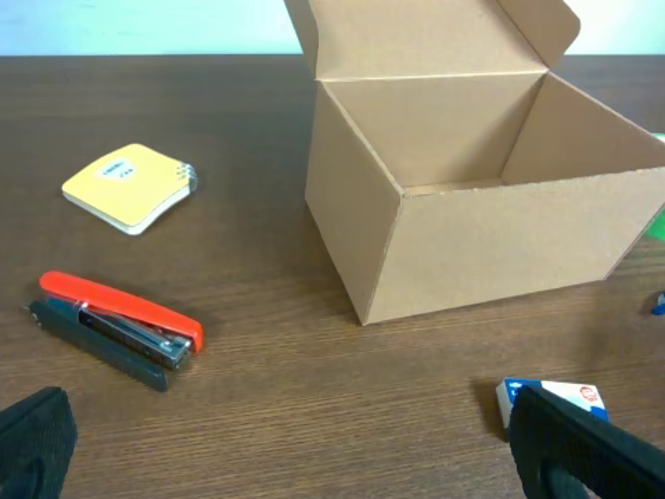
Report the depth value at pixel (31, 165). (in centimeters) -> 35.9 cm.
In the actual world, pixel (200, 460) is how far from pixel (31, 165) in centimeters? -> 29.5 cm.
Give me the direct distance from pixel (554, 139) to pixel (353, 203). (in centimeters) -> 19.3 cm.
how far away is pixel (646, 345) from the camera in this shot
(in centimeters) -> 30.6 cm.
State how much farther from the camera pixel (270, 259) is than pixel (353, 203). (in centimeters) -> 4.9 cm.
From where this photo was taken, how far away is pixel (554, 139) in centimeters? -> 36.0 cm.
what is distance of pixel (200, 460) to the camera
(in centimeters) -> 21.4 cm.
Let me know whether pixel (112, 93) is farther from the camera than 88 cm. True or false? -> False.
